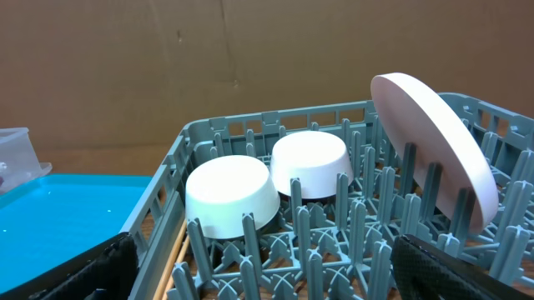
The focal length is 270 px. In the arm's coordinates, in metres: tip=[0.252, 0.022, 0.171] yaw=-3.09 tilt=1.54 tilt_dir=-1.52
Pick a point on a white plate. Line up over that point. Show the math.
White plate: pixel (403, 96)
Spot straight below the gripper: below the image
Gap right in the image: about 0.125 m
Gap up in the image: about 0.170 m
Image right, in the arm's axes = (cos(yaw), sin(yaw)) = (cos(-3.09), sin(-3.09)) = (-0.999, -0.052)
Image up, in the arm's axes = (-sin(yaw), cos(yaw)) = (0.052, -0.999)
Move = gap right * image right + gap up * image up = 0.125 * (-0.999, -0.052) + 0.170 * (0.052, -0.999) = (-0.116, -0.176) m
New position = tip + move = (0.252, 0.022) + (-0.116, -0.176) = (0.136, -0.154) m
Length of the move = sqrt((-0.116)^2 + (-0.176)^2) = 0.211 m
Lined up before moving (within 0.02 m)? 0.211 >= 0.02, so no
